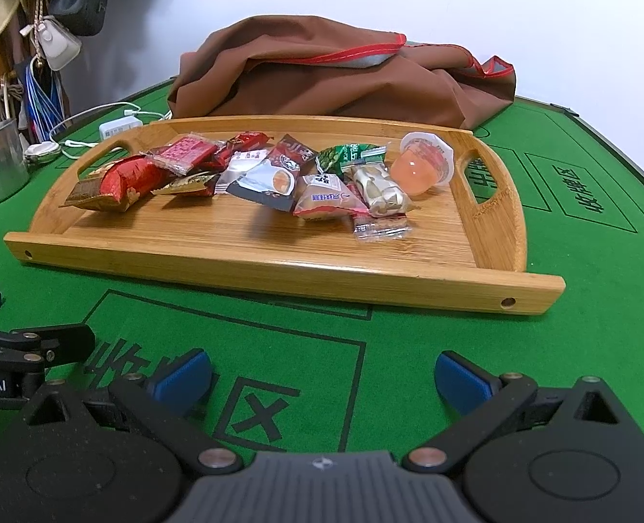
Operator: Determine the additional camera distance of the pink jelly cup seen at (423, 164) over the white packet seen at (326, 196).
(A) 5 cm (B) 2 cm (C) 1 cm (D) 3 cm
Robot: (D)
Operator: please estimate depth for the point at (543, 399)
(A) 5 cm (B) 12 cm (C) 8 cm (D) 19 cm
Robot: (C)
Operator: Let me check the distance from the point at (385, 326) to the point at (543, 399).
(A) 17 cm (B) 11 cm
Robot: (B)
Operator: Need depth of the point at (205, 367) from the camera.
(A) 59 cm (B) 13 cm (C) 21 cm (D) 35 cm
Robot: (B)
Operator: I want the one farther from the camera, the point at (134, 213) or the point at (549, 60).
(A) the point at (549, 60) (B) the point at (134, 213)
Robot: (A)
Operator: does the point at (245, 295) exceed 38 cm in distance from the camera
(A) No (B) Yes
Robot: (A)
